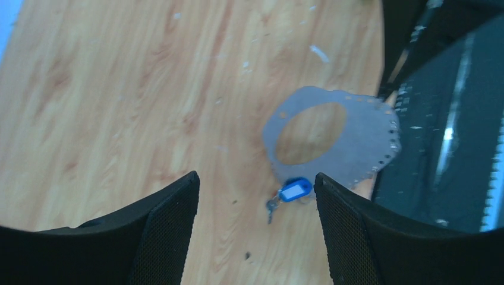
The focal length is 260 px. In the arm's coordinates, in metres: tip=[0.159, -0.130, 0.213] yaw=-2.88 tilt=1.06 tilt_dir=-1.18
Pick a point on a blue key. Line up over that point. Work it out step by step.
Blue key: at (296, 189)
Going straight down, the gripper lands at: (290, 184)
Offset right in the picture ≈ 0.009 m
Offset up in the picture ≈ -0.006 m
Picture right, in the arm's axes = (cos(yaw), sin(yaw)) = (cos(-2.88), sin(-2.88)) = (-0.966, -0.259)
Picture up, in the arm's axes = (-sin(yaw), cos(yaw)) = (0.259, -0.966)
Move = offset right * picture right + offset up * picture up = 0.009 * (-0.966, -0.259) + (-0.006) * (0.259, -0.966) = (-0.010, 0.003) m
Goal = tip + move = (0.159, -0.130) + (-0.010, 0.003) = (0.149, -0.127) m
Distance to move = sqrt((-0.010)^2 + 0.003^2) = 0.010 m
Lined up before moving (within 0.02 m)? 0.010 < 0.02, so yes
